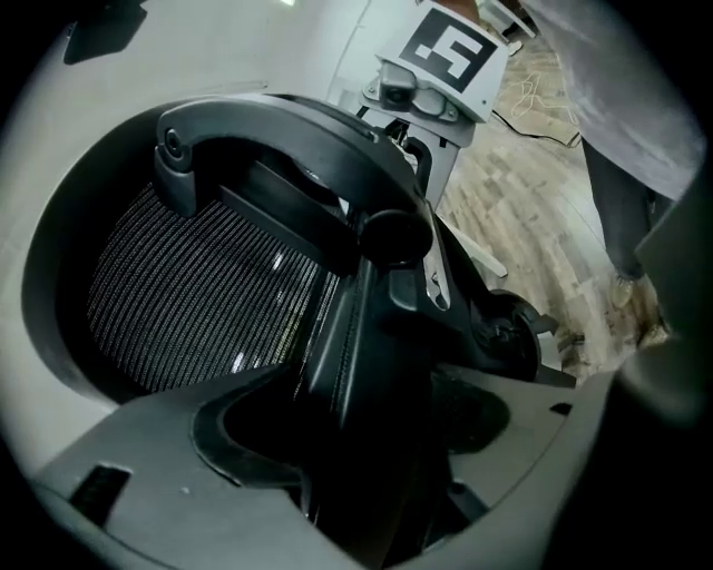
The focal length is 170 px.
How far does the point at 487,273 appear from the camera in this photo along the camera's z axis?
4.272 ft

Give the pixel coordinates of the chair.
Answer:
(201, 290)

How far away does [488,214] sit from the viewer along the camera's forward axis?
1.467 metres

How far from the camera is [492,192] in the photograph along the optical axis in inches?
57.24

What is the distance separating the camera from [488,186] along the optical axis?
60.46 inches
